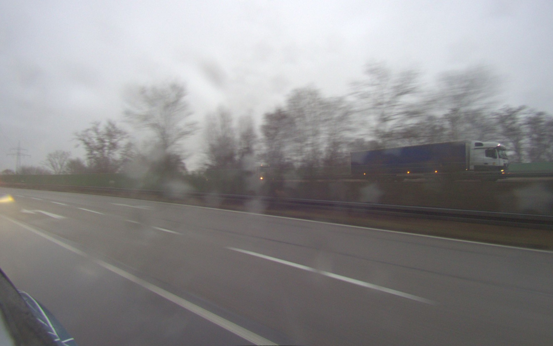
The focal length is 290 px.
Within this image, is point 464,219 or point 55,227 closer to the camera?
point 464,219

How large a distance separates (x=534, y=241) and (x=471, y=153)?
14.4m

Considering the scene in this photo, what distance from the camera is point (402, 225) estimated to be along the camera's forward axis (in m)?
8.20

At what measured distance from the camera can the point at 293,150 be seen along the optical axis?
29198mm

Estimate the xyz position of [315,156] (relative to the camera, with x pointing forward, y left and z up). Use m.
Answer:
(30.45, -4.60, 1.64)

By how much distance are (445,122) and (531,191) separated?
7349 millimetres

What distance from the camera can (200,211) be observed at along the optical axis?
41.5ft

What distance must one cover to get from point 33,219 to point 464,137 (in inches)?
929

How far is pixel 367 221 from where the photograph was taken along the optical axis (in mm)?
8806

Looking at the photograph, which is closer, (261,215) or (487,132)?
(261,215)

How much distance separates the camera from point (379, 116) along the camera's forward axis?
2560cm

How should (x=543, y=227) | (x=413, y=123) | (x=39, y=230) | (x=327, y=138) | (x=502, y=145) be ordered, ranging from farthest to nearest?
(x=327, y=138)
(x=413, y=123)
(x=502, y=145)
(x=39, y=230)
(x=543, y=227)

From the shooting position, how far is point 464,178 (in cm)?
1915

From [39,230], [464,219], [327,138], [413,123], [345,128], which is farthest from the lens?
[327,138]

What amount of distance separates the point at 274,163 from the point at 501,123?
24.1 metres

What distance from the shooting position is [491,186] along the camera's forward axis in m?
19.1

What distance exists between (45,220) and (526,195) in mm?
24672

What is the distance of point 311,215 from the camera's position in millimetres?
10095

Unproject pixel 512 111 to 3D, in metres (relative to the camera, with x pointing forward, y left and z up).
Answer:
(16.64, -13.91, 3.39)

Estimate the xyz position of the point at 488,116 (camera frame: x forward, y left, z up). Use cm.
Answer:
(1928, -1447, 364)

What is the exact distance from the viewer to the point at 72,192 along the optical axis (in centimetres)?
2909

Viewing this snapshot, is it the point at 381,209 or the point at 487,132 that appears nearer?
the point at 381,209

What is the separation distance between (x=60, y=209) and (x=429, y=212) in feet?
52.1
